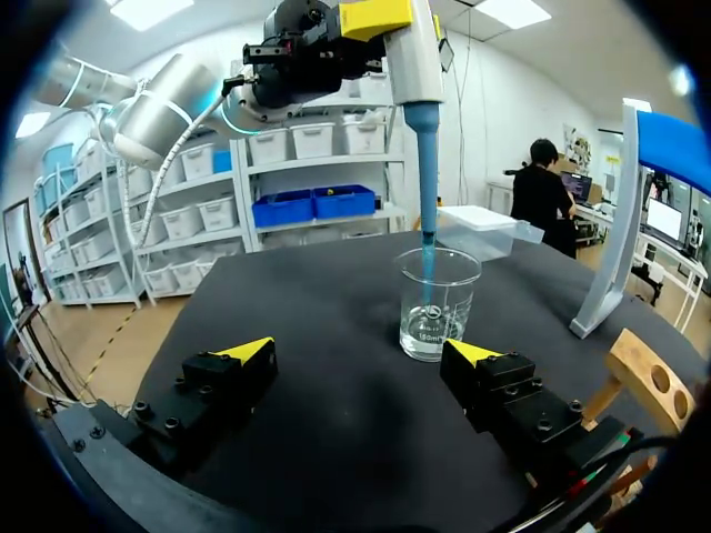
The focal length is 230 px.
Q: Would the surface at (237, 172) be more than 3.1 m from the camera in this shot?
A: no
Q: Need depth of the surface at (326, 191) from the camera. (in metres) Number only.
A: 1.884
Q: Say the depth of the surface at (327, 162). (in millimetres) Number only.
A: 1466
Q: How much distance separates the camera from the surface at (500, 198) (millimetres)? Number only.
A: 2231
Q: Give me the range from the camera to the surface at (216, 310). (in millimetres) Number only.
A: 260
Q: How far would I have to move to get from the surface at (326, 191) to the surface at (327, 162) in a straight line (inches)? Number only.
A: 17.0
